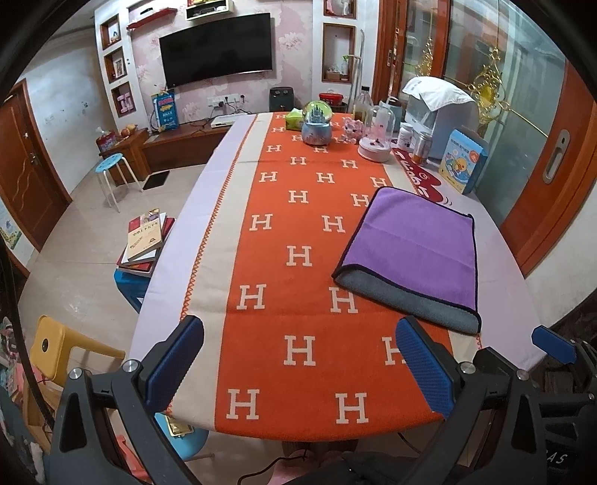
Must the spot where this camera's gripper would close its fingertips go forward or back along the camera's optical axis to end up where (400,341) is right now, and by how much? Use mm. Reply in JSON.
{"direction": "back", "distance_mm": 25}

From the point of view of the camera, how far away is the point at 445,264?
406 mm

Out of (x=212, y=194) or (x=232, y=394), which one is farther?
(x=212, y=194)

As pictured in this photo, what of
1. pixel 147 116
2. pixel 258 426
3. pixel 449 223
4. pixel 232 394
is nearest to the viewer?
pixel 258 426

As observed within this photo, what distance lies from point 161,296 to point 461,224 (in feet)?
2.331

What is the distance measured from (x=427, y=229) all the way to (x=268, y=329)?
0.408 m

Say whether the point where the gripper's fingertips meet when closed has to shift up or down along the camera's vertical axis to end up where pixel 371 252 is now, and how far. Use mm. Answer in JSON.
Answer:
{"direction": "up", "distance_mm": 35}

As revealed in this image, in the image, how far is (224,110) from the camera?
6.514 feet

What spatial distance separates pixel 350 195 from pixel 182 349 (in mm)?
526

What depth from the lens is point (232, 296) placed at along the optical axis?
0.373 meters

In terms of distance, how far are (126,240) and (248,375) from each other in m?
1.776

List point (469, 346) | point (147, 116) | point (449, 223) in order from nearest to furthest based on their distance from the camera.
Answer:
point (469, 346), point (449, 223), point (147, 116)

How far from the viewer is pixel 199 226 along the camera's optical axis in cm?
47.8

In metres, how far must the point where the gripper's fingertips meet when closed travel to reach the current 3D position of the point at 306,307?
0.239

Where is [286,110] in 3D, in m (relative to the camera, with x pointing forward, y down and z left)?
(1.818, -1.301, 0.097)

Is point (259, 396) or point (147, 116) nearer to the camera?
point (259, 396)

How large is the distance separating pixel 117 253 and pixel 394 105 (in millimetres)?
2014

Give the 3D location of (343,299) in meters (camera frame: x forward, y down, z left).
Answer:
(0.371, 0.076, -0.076)

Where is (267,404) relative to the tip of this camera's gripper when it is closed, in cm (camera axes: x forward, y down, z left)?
(13.6, 17.5, 4.1)

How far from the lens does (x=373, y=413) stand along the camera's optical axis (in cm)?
25.2

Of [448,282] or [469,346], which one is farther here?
[448,282]

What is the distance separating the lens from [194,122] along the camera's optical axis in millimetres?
2007

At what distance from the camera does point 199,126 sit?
1.915 meters

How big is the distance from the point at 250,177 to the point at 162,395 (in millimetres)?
596

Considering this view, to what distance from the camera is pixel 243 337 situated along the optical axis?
1.081 feet

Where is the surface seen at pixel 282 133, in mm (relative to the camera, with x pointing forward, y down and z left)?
(783, -449, 57)

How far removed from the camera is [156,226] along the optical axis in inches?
28.96
